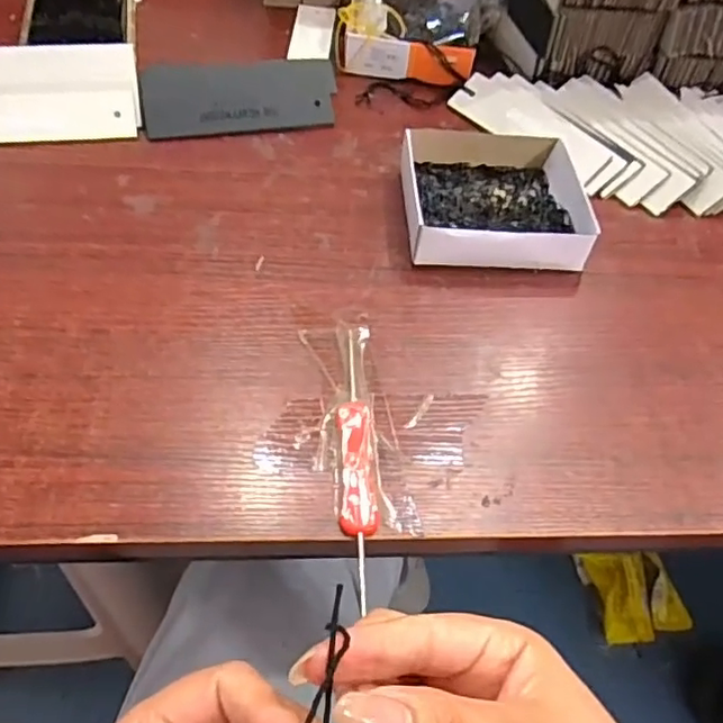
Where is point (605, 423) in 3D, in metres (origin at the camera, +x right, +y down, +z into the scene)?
(0.118, 0.030, 0.316)

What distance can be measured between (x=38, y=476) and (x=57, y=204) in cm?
18.4

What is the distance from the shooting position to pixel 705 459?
0.311 m

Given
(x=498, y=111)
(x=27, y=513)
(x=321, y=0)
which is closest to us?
(x=27, y=513)

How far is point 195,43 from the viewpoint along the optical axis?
0.525 metres

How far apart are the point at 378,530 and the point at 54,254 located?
23.8 centimetres

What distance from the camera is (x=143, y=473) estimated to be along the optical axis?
11.15 inches

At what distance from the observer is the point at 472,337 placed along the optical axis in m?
0.351

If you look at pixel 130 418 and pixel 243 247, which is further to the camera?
pixel 243 247

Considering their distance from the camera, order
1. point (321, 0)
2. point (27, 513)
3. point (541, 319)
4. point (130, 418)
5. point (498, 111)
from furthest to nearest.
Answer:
point (321, 0)
point (498, 111)
point (541, 319)
point (130, 418)
point (27, 513)

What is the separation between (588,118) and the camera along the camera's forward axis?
1.494 feet

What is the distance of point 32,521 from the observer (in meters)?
0.267

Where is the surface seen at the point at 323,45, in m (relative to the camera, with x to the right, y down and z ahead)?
(-0.030, -0.251, 0.528)

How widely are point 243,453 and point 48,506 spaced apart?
0.083 meters

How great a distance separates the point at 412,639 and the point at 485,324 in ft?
0.674

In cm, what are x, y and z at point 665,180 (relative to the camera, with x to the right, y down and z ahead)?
(19.7, -11.7, 42.8)

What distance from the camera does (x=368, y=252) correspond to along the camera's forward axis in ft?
1.265

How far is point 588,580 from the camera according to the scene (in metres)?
1.005

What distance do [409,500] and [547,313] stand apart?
147 mm

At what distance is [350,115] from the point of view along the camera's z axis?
474 mm

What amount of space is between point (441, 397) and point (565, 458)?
0.211ft

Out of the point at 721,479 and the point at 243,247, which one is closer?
the point at 721,479
